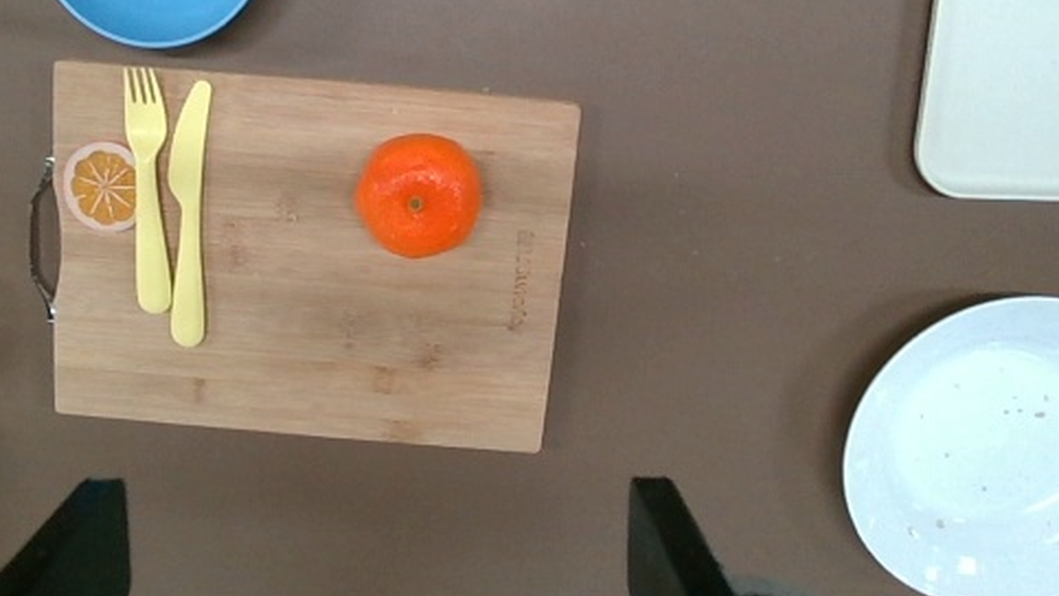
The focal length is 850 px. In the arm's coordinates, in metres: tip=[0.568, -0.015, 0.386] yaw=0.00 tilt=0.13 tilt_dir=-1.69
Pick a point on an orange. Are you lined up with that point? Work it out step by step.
Orange: pixel (419, 182)
Spot straight below the gripper: (425, 160)
Gap right in the image ≈ -0.003 m
Gap up in the image ≈ -0.012 m
Image right, in the arm's axes = (cos(yaw), sin(yaw)) = (cos(0.00), sin(0.00)) = (1.000, 0.000)
Image up, in the arm's axes = (-sin(yaw), cos(yaw)) = (0.000, 1.000)
Move = gap right × image right + gap up × image up = -0.003 × (1.000, 0.000) + (-0.012) × (0.000, 1.000) = (-0.003, -0.012) m
Goal = tip + move = (0.568, -0.015) + (-0.003, -0.012) = (0.565, -0.027) m
Distance to move = √((-0.003)² + (-0.012)²) = 0.012 m
Lined up (within 0.02 m)? 0.012 < 0.02, so yes
